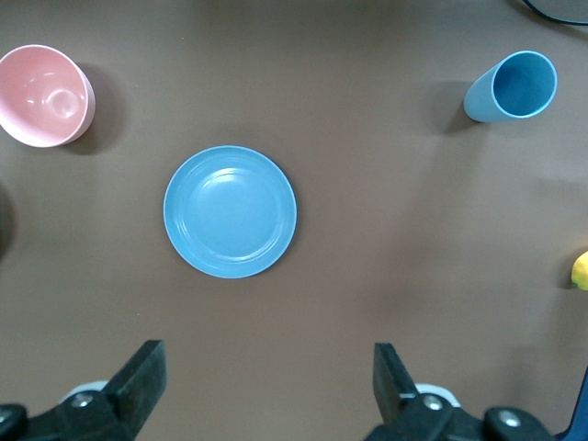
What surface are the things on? A plain, greyish-brown surface
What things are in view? There is a pink bowl, a blue plate, a blue cup, part of a small yellow object, part of a black cable, a bit of something blue at the lower right edge, and black gripper parts.
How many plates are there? There is one plate.
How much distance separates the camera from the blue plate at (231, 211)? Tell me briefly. Along the camera's viewing axis, the blue plate at (231, 211) is 0.549 m out.
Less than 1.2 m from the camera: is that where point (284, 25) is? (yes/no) Yes.
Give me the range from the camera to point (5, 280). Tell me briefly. Relative to the camera, point (5, 280) sits at a depth of 0.573 m.
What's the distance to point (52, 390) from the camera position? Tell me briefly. The estimated depth of point (52, 390) from the camera is 0.596 m.
